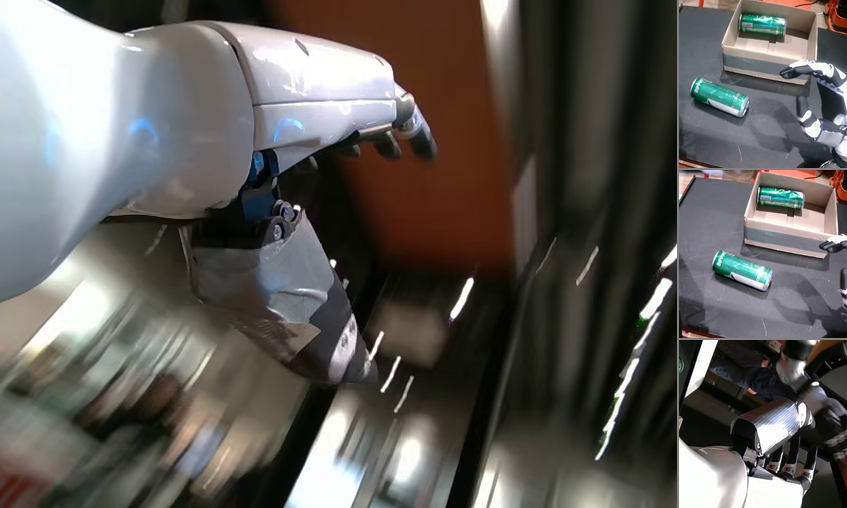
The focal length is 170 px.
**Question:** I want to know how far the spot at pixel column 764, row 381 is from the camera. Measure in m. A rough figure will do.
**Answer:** about 1.6 meters

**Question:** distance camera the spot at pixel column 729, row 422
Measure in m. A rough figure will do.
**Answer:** about 2.3 meters

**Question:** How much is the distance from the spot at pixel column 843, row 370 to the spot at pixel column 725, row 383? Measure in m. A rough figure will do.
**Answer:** about 1.5 meters

